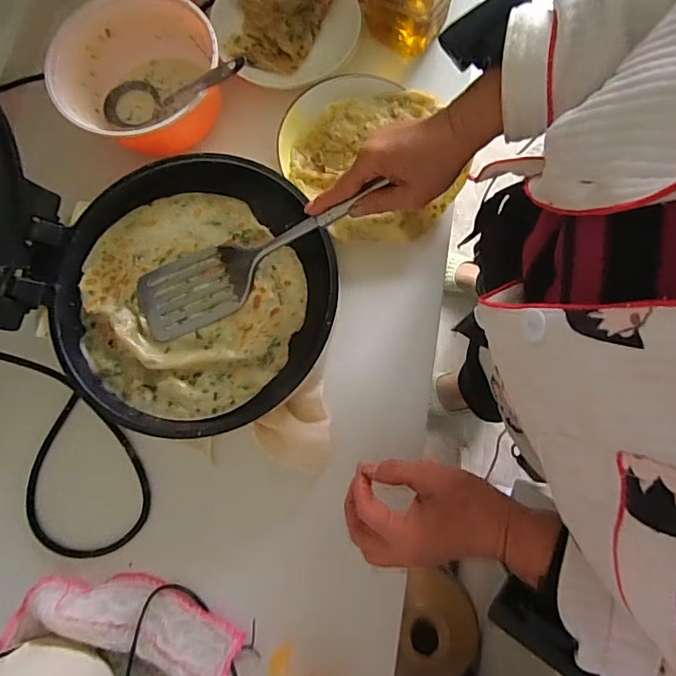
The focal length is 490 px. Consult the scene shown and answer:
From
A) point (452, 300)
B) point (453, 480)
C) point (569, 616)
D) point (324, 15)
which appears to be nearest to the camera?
point (569, 616)

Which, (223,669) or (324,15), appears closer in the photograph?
(223,669)

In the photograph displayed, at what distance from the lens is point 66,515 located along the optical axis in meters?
0.52

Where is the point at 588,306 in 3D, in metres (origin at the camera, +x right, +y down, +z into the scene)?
(0.114, -0.015, 0.217)

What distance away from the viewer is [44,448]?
1.721 ft

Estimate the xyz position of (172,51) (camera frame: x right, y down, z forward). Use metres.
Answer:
(-0.197, -0.345, 0.558)

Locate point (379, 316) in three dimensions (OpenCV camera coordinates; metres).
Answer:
(0.049, -0.028, 0.563)

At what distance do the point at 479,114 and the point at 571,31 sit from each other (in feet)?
0.26

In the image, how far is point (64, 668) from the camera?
45.6 cm

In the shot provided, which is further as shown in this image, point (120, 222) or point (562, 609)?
point (120, 222)

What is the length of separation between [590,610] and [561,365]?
18.2 cm

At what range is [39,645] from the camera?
49.0cm

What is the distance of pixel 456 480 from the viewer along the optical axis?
1.259ft

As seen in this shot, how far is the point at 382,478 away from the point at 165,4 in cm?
53.0

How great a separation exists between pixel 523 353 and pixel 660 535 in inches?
3.88

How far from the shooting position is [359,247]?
1.755ft

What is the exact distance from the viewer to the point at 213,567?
1.709 ft

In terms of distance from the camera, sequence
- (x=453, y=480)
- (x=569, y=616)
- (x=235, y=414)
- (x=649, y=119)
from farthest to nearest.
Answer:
(x=235, y=414)
(x=453, y=480)
(x=569, y=616)
(x=649, y=119)

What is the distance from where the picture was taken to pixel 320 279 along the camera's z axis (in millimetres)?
545

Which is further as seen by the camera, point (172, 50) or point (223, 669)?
point (172, 50)

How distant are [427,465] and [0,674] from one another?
374 mm

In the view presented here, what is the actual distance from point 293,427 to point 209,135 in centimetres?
34.2

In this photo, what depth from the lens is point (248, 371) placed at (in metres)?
0.48
